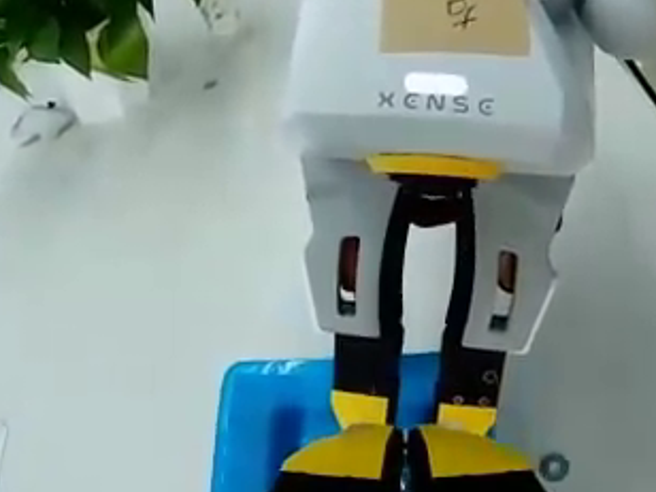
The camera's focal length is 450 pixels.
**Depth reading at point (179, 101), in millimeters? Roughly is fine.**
506 millimeters.

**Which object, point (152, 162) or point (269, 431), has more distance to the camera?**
Point (152, 162).

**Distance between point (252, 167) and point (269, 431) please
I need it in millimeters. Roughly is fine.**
236 millimeters.

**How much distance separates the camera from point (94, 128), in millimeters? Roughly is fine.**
520 millimeters.

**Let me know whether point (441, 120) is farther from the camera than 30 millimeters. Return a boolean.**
True

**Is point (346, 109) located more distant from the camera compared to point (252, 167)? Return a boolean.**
False

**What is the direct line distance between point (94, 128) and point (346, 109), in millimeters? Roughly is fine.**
559 millimeters.

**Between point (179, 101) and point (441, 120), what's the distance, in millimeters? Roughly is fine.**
505 millimeters.

